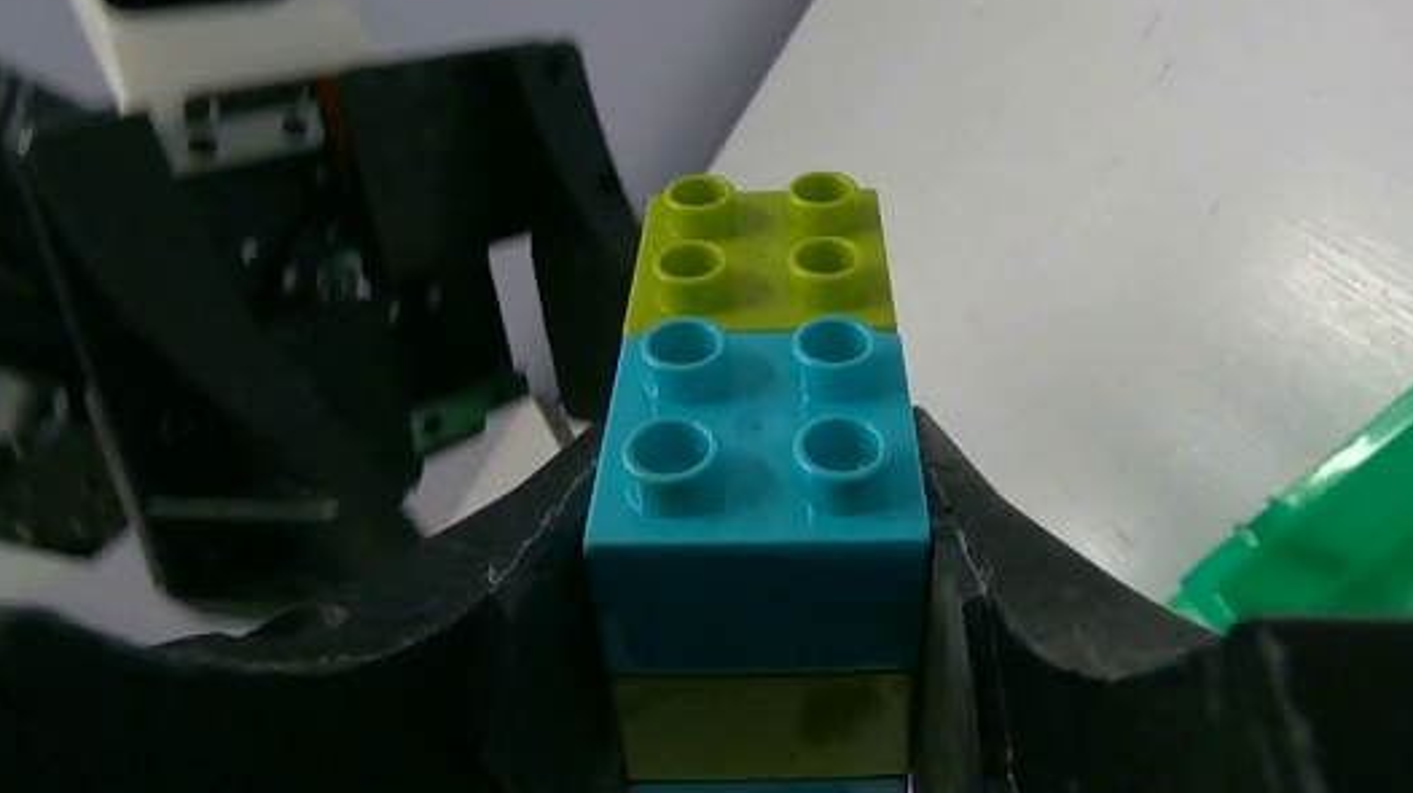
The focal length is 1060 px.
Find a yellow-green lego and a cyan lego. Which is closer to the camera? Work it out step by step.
Yellow-green lego: at (780, 259), depth ≈ 13.2 cm
Cyan lego: at (756, 522), depth ≈ 9.6 cm
Compare the depths: 9.6 < 13.2
Closer: cyan lego
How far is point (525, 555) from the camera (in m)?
0.090
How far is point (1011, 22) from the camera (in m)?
0.613
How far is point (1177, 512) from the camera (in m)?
0.458
